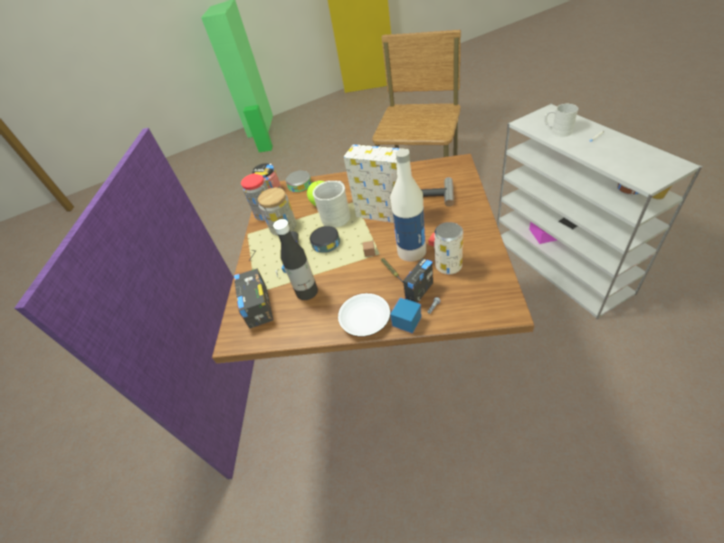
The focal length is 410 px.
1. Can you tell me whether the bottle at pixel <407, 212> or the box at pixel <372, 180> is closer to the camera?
bottle
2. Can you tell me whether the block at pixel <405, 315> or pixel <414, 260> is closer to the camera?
block at pixel <405, 315>
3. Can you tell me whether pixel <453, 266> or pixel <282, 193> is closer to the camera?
pixel <453, 266>
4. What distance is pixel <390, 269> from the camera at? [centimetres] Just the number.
106.3
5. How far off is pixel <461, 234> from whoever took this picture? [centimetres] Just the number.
95.3
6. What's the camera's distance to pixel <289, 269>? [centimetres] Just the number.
96.8
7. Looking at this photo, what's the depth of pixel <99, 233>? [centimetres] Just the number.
104.0
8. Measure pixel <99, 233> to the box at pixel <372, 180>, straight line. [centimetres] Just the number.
71.3
